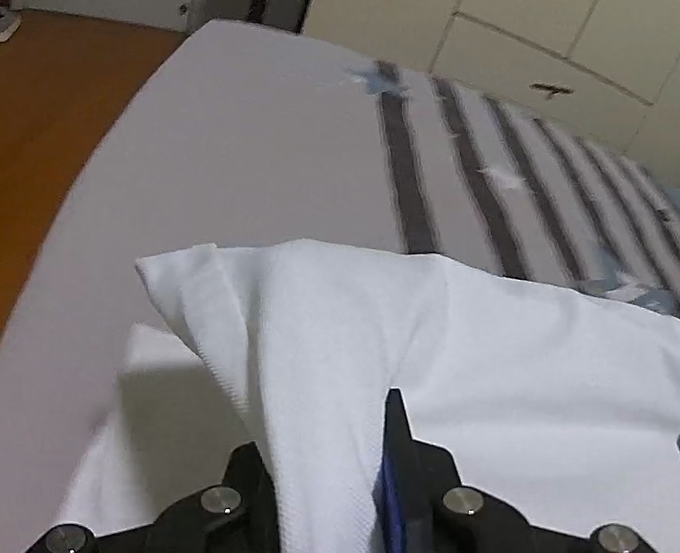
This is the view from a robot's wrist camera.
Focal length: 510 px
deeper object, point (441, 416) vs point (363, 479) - point (441, 416)
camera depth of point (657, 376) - 163mm
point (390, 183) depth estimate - 533mm
